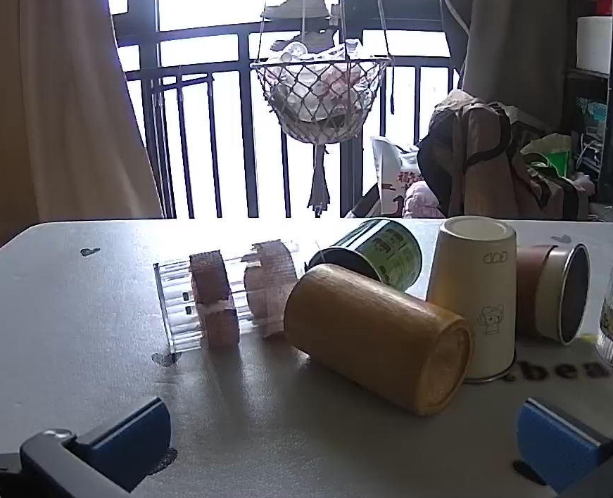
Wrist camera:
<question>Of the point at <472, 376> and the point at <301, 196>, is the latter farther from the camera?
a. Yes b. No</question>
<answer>a</answer>
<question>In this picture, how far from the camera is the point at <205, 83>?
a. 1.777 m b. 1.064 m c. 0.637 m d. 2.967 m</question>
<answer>a</answer>
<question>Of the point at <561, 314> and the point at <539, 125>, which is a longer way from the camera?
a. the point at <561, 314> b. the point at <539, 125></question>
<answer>b</answer>
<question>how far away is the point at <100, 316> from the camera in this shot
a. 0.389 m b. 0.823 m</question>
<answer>a</answer>
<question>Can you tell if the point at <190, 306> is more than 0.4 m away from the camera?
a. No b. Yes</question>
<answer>a</answer>
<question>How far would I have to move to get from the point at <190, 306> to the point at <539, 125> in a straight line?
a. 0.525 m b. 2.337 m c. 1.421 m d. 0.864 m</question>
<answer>c</answer>
